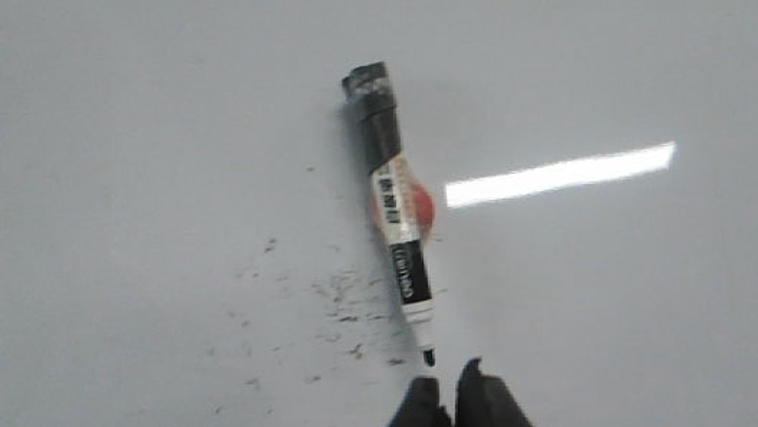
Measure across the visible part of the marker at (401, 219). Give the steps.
True span ≈ 12.2 cm
Edge pixels: (362, 66), (431, 332)
Span in pixels = √((431 − 362)² + (332 − 66)²) = 275 px
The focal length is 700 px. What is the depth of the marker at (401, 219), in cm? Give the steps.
Distance from the camera = focal length × true span ÷ span in pixels = 700 × 12.2 ÷ 275 = 31.1 cm
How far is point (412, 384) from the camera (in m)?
0.123
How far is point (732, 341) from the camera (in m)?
0.354
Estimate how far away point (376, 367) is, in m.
0.342
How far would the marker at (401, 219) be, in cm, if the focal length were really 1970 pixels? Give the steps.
Distance from the camera = focal length × true span ÷ span in pixels = 1970 × 12.2 ÷ 275 = 87.4 cm
